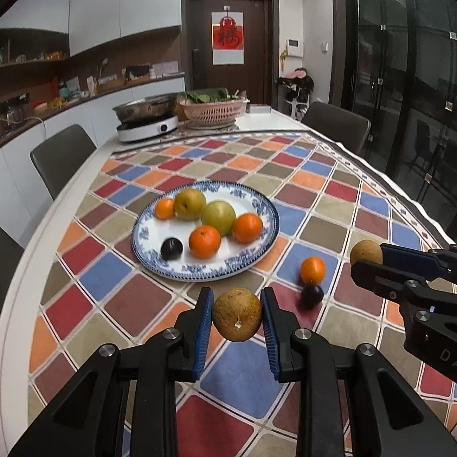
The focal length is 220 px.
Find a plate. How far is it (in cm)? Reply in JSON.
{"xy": [155, 257], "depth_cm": 26.6}
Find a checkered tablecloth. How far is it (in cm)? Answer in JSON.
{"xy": [246, 383], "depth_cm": 16.6}
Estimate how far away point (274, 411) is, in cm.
14.4
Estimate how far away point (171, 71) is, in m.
1.503
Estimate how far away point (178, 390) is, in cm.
16.0
